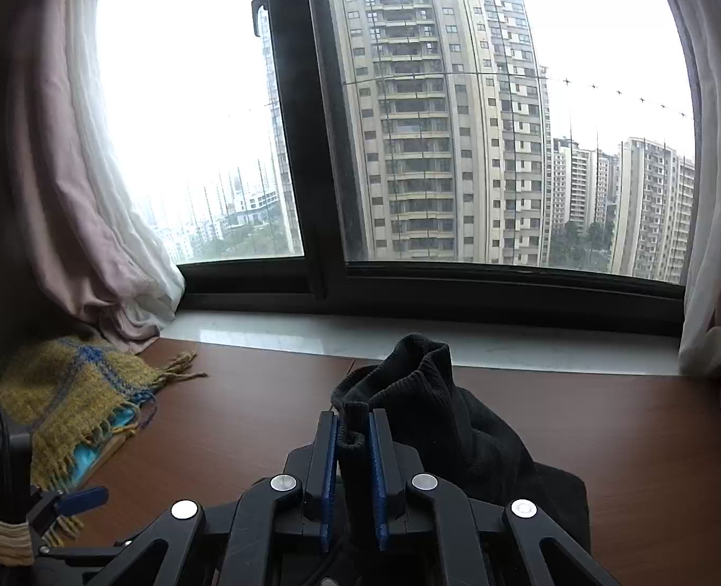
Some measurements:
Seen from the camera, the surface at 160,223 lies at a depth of 0.715 m.
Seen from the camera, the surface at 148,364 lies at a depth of 0.529 m.
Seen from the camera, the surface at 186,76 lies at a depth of 0.514 m.
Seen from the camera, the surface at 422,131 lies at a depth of 0.477 m.
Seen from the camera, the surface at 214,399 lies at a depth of 0.430 m.
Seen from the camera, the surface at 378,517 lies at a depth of 0.067 m.
